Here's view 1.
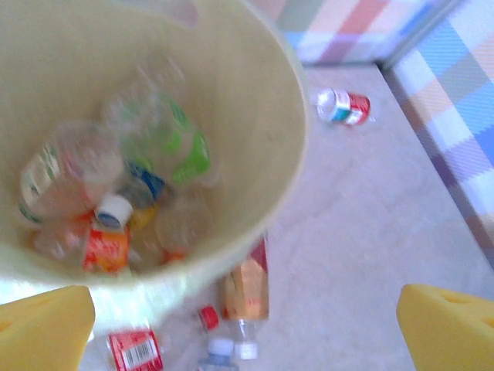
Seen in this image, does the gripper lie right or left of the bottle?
right

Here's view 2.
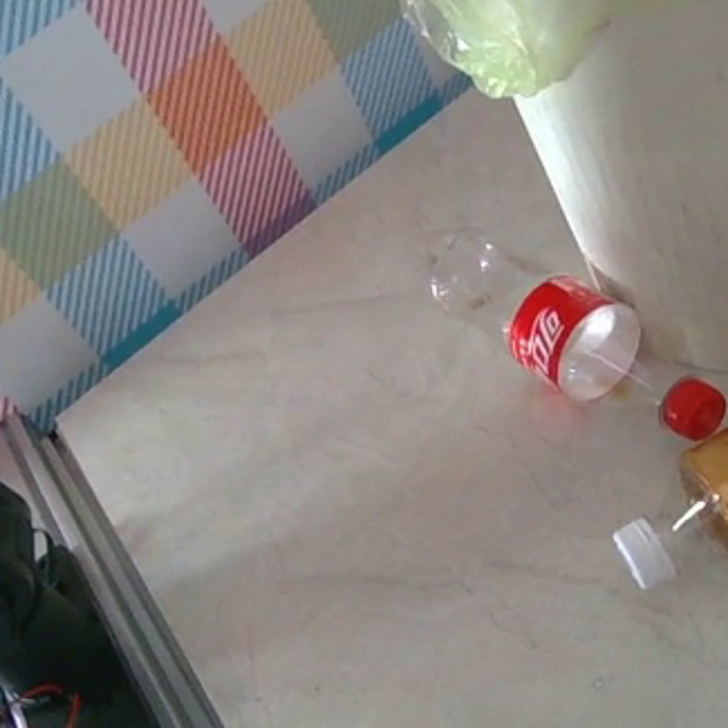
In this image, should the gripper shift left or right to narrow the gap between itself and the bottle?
right

